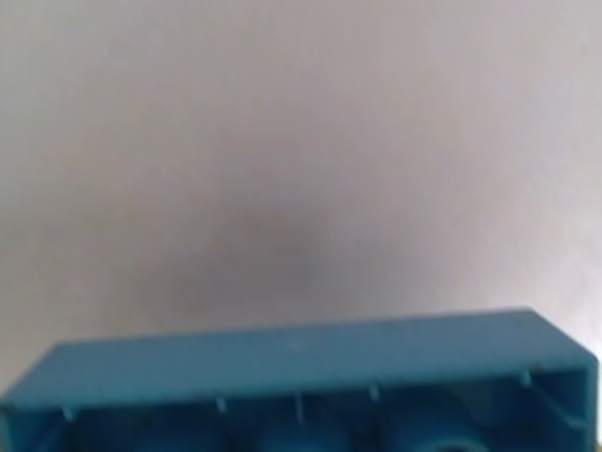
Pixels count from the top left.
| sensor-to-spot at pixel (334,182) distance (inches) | 4.7 |
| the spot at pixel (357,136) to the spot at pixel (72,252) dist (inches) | 2.2 |
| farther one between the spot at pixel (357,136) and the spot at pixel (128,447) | spot at pixel (357,136) |
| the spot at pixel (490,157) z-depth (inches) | 4.7 |
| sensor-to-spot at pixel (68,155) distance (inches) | 4.7 |
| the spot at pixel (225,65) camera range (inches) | 4.6 |
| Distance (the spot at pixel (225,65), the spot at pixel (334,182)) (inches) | 1.1 |
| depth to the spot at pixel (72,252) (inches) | 4.8 |
